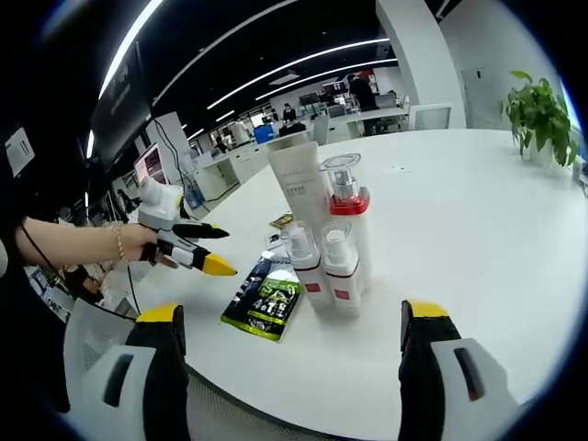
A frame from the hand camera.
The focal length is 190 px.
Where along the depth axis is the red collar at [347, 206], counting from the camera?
17.5 cm
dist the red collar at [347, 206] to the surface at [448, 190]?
34.2 cm
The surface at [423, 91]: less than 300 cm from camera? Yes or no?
yes
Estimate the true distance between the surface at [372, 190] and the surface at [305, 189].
30.7 cm
